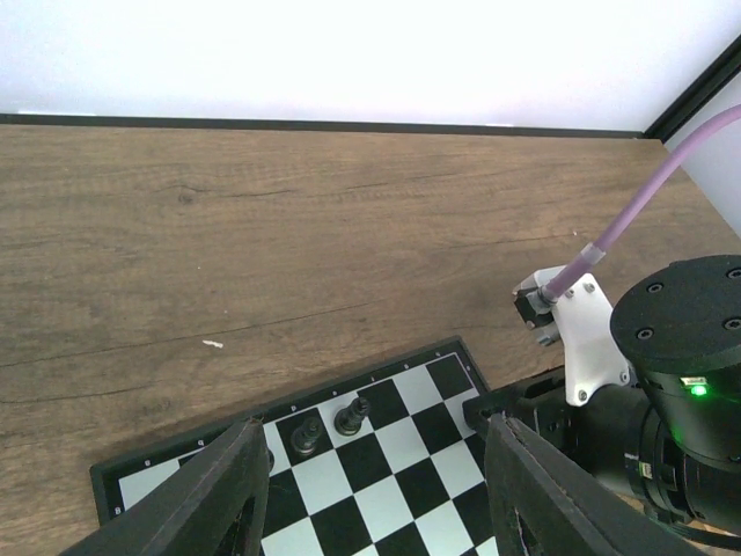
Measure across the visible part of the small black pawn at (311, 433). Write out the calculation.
Real size ≈ 2.4 cm
Edge pixels: (295, 450), (321, 424)
Size in the image = sqrt((321 - 295)^2 + (450 - 424)^2) = 37 px
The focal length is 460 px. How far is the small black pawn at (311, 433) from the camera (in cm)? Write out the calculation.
Distance from the camera = focal length * real size / size in the image = 460 * 2.4 / 37 = 29.8 cm
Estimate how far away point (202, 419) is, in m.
0.31
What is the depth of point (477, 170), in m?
0.55
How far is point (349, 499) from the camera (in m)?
0.30
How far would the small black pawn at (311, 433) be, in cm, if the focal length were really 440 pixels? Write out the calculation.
Distance from the camera = focal length * real size / size in the image = 440 * 2.4 / 37 = 28.5 cm
